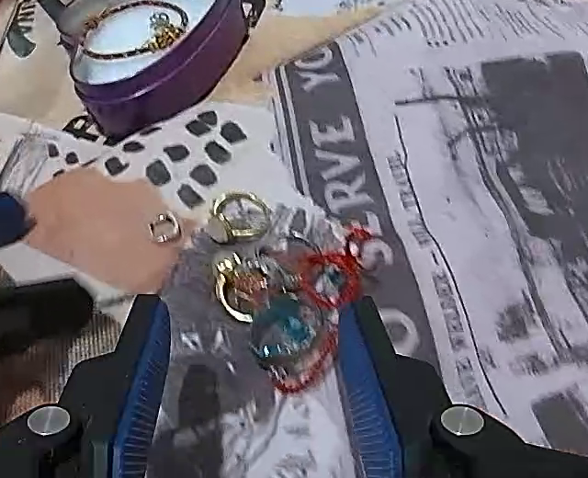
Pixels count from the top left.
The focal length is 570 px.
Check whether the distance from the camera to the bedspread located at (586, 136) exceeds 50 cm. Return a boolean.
false
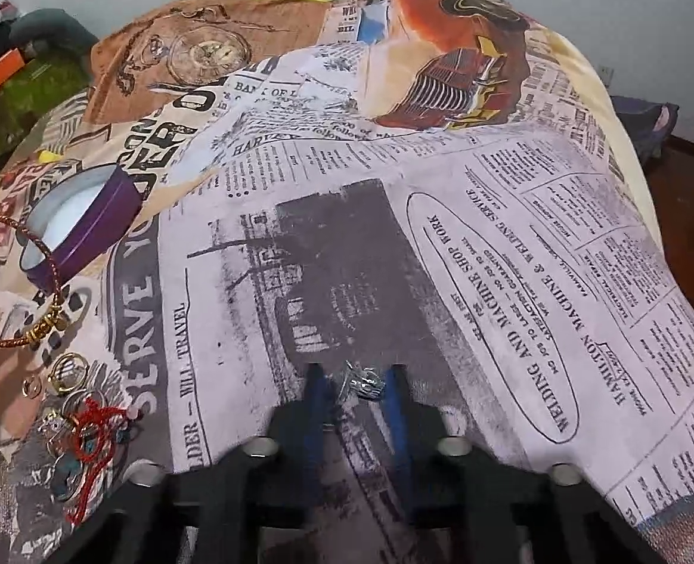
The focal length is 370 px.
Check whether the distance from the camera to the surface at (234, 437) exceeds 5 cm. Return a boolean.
true
